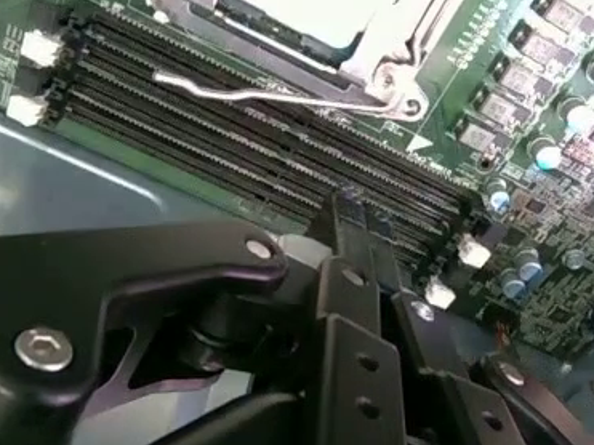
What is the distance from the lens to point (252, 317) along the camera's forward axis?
0.349 ft

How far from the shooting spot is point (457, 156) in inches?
8.29

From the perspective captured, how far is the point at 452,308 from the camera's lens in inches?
9.56

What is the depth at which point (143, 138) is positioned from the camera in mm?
212

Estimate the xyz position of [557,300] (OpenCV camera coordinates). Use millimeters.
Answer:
(99, 30, 239)

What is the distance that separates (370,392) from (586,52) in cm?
15.1

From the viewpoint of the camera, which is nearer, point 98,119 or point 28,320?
point 28,320

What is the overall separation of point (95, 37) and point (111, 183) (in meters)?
0.046

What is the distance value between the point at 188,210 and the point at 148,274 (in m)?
0.129

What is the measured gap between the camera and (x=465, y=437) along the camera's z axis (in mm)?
85

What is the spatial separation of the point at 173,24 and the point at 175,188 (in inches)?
2.16

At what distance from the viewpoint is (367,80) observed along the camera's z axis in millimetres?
194

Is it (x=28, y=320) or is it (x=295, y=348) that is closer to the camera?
(x=28, y=320)

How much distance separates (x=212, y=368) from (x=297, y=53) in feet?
0.371

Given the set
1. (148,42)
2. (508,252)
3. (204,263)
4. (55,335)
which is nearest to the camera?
(55,335)

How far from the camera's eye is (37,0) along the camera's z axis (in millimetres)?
177

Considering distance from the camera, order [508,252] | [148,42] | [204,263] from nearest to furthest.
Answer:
[204,263], [148,42], [508,252]

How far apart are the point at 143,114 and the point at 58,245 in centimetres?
12.5

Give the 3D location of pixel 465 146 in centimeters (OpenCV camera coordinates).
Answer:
(5.5, -2.4, 20.9)

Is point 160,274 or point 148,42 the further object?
point 148,42

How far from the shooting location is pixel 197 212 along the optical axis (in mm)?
220

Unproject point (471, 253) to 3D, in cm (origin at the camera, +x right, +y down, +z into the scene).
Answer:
(5.7, 1.0, 20.8)

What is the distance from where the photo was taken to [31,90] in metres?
0.188
